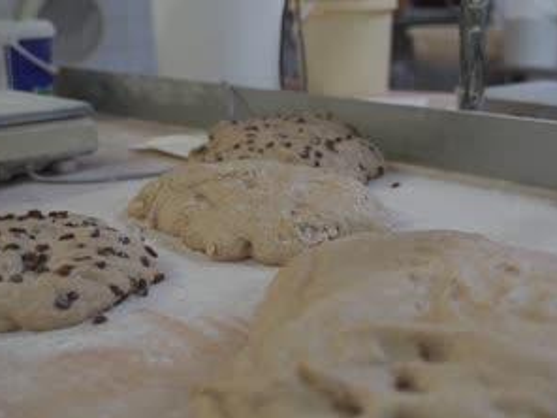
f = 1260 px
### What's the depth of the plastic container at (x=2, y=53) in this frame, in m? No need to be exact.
2.34

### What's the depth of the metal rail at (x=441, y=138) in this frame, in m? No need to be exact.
1.96

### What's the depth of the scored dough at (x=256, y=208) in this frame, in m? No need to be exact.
1.65

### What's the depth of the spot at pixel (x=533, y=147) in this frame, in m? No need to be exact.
1.85

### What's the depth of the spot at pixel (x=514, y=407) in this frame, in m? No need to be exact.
1.17

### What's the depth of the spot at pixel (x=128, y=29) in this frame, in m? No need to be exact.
3.10

